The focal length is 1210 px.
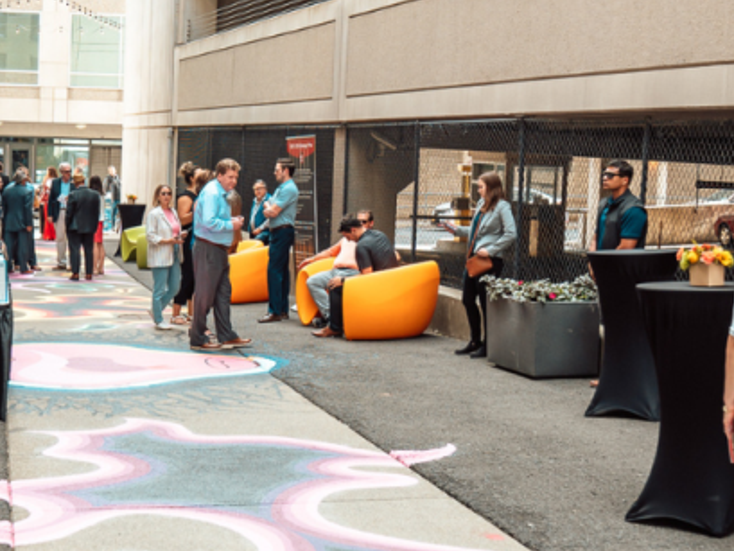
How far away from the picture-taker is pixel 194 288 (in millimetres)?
12845

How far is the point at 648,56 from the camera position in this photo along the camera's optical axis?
11235 millimetres

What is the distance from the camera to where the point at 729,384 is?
4.76 m

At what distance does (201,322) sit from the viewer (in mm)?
12155

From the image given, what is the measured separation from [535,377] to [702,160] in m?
2.48

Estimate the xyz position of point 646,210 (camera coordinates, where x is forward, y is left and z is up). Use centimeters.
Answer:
(1082, -247, 57)

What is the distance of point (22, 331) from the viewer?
13187 millimetres

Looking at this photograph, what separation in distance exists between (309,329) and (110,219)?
22954 millimetres

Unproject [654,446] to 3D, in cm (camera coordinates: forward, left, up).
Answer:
(814, -191, -114)

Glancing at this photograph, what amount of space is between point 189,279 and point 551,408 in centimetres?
587

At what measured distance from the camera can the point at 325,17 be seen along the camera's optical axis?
61.1ft

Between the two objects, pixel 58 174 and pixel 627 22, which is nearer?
pixel 627 22

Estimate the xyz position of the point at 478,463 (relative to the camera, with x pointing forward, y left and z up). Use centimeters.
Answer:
(752, -69, -117)

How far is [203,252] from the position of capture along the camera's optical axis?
1202 cm

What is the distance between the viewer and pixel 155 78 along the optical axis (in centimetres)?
2893

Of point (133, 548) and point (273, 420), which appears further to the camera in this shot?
point (273, 420)

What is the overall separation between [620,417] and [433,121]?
6983 millimetres

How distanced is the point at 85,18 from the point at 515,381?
37964 millimetres

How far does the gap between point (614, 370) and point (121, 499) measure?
421cm

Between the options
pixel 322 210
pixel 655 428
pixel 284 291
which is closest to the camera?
pixel 655 428

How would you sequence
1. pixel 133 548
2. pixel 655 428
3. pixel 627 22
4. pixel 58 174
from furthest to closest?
1. pixel 58 174
2. pixel 627 22
3. pixel 655 428
4. pixel 133 548

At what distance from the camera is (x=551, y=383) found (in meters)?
10.7

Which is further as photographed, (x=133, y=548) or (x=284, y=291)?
(x=284, y=291)
